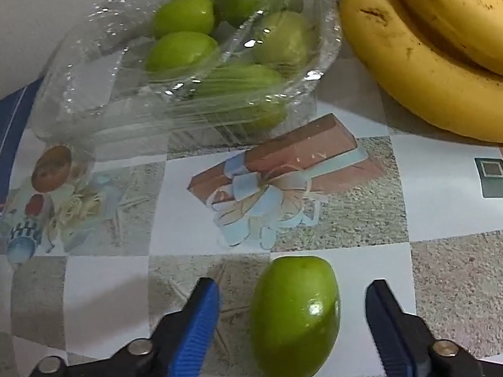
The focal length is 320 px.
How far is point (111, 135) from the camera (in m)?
0.169
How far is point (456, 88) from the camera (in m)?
0.137
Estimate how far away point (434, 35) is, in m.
0.133
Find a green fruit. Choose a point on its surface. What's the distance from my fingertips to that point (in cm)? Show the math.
Where the fingertips would meet: at (287, 283), depth ≈ 13.1 cm
Green fruit: at (293, 324), depth ≈ 11.2 cm
Forward = object depth − fingertip depth = 11.2 − 13.1 = -1.9 cm
Right of the fingertips ≈ 0.2 cm
Down from the fingertips ≈ 1.1 cm
Straight-line distance = √(forward² + right² + down²) = √((-1.9)² + 0.2² + 1.1²) = 2.2 cm
